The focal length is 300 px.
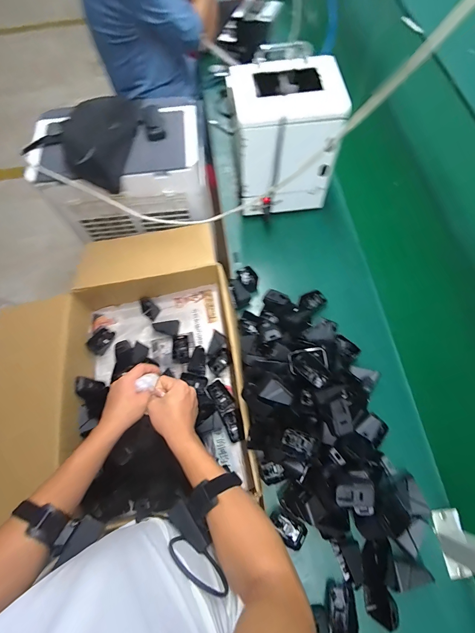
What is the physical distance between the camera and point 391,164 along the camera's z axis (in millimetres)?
775

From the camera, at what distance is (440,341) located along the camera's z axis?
74.2 cm

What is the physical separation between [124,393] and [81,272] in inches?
19.98

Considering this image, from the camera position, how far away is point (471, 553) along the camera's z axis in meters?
0.445

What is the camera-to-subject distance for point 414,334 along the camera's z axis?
0.781 metres

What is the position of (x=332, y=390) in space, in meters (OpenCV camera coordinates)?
(0.175, 0.137, 0.541)

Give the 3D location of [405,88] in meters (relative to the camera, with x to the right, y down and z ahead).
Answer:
(0.374, -0.504, 0.677)

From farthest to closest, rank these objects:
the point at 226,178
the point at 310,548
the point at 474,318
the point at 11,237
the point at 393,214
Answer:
the point at 11,237
the point at 226,178
the point at 393,214
the point at 474,318
the point at 310,548

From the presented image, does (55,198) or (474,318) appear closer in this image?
(474,318)

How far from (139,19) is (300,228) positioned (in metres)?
0.966

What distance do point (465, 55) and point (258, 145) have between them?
1018mm

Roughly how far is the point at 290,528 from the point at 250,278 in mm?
566

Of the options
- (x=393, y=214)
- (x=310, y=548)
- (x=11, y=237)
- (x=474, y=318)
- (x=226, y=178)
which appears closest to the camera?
(x=310, y=548)

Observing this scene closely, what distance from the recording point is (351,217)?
84.8 cm

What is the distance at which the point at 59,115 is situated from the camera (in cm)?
85.2

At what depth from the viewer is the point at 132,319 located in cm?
83.7

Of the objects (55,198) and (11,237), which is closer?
(55,198)

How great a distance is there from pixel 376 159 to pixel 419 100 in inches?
5.35

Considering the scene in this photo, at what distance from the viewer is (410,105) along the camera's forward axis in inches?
27.34

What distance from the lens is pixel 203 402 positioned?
26.21 inches

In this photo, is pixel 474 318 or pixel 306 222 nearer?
pixel 474 318

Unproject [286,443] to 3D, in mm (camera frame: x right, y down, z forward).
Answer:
(96, 248, 567)

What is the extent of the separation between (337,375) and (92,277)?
0.722 m
